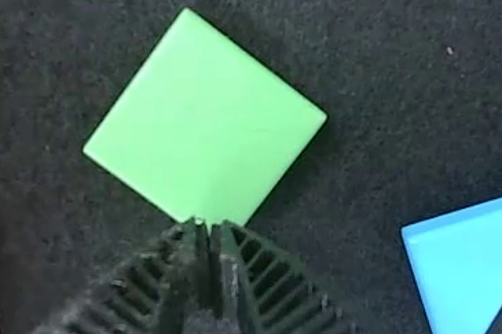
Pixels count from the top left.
[request] Against the green square, is the blue triangle positioned right or left in this shot?
[reply] right
[request] To get the blue triangle to the green square, which way does it have to go in the frame: down or up?
[reply] up
[request] Considering the gripper fingers open to 2.1 cm, is the green square narrow enough to fit between them? Yes or no?
[reply] no
